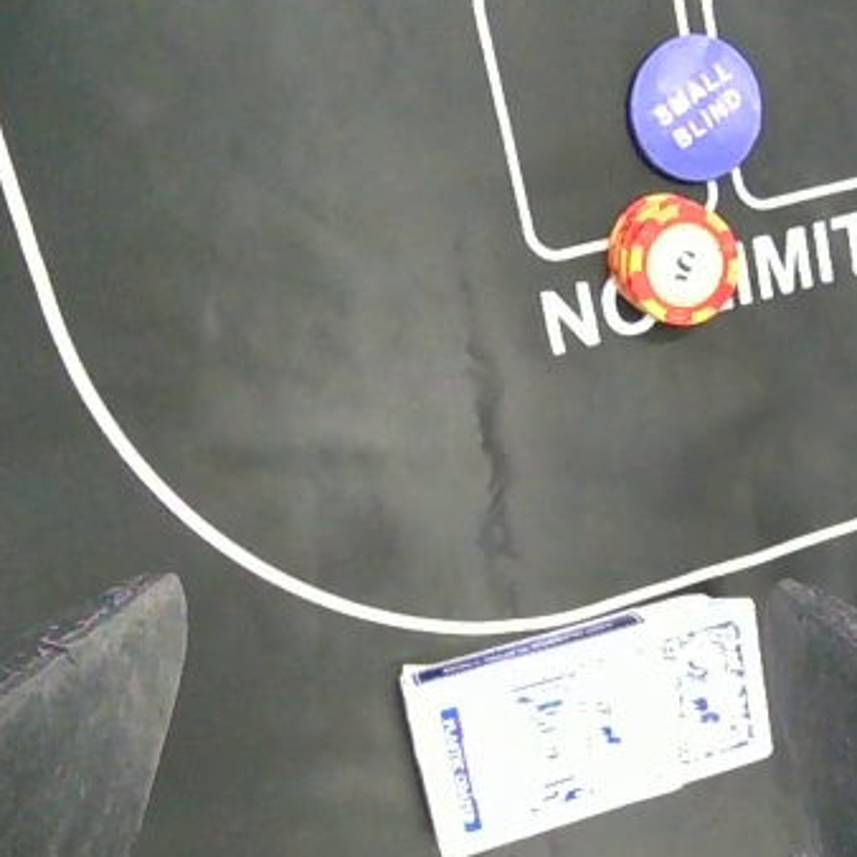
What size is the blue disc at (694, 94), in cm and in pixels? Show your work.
Real size ≈ 4.7 cm
Endpoints: (694, 36), (694, 181)
Size in the image = 181 − 36 = 145 px
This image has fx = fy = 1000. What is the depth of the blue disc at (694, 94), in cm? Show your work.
Distance = focal length × real size ÷ size in the image = 1000 × 4.7 ÷ 145 = 32.4 cm
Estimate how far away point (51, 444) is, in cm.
30.7
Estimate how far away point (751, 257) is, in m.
0.354
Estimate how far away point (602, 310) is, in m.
0.344
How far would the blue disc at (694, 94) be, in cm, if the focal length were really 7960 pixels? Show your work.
Distance = focal length × real size ÷ size in the image = 7960 × 4.7 ÷ 145 = 258.0 cm
